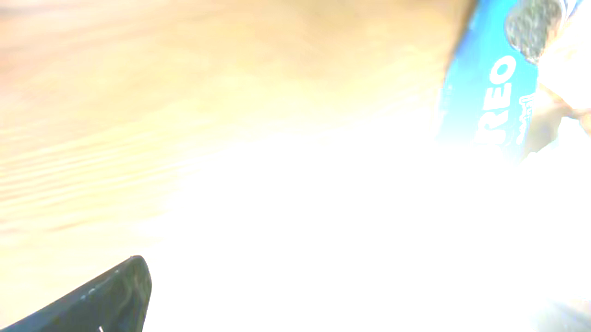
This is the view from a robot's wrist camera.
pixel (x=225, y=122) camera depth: 23.9 cm
